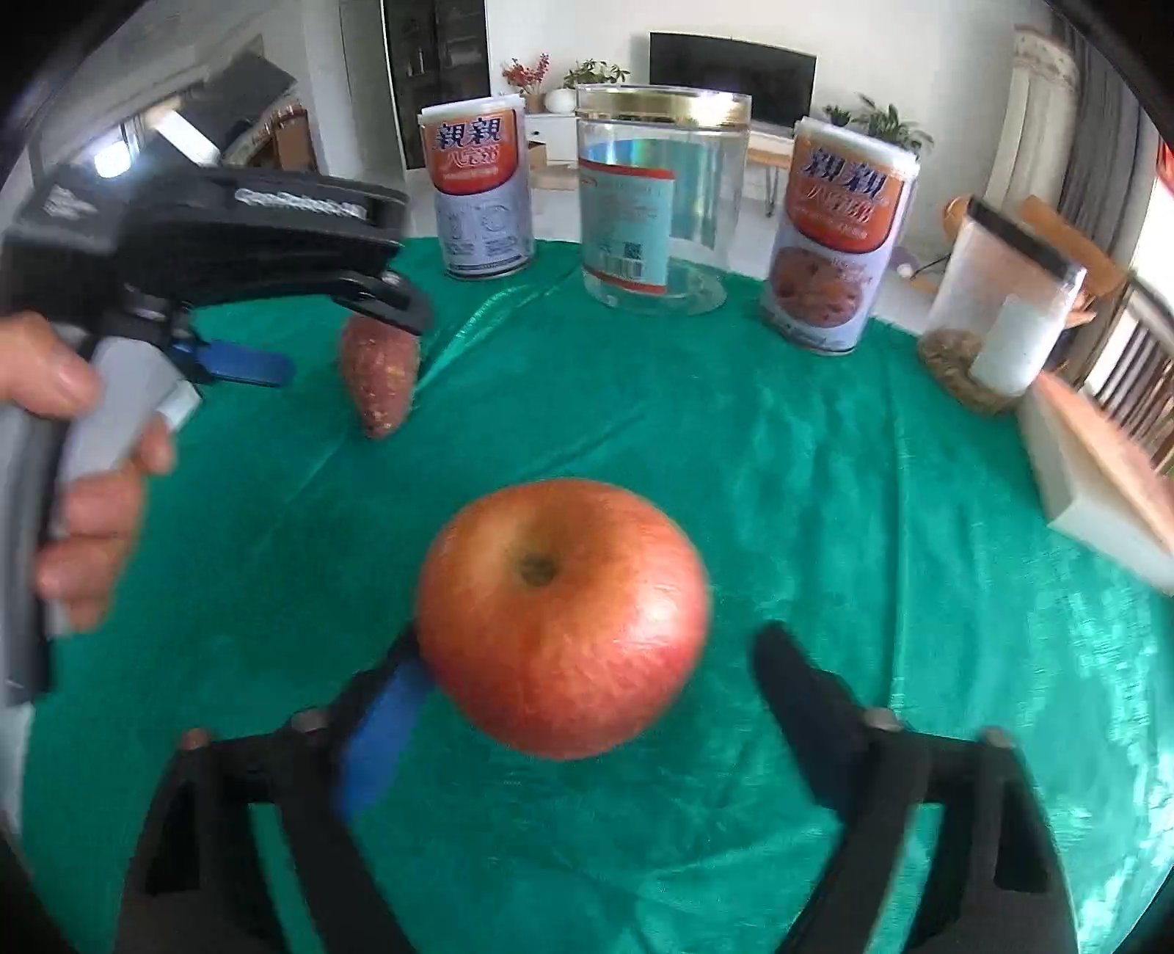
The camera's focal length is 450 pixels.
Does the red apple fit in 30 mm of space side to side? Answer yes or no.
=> No
